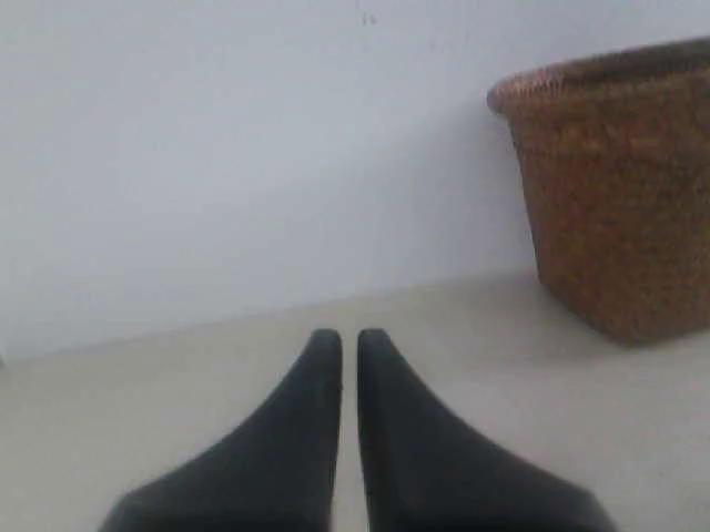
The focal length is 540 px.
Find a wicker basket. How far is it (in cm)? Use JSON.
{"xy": [622, 200], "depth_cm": 46.2}
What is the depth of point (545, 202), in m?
0.528
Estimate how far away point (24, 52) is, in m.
0.578
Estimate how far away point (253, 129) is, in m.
0.620
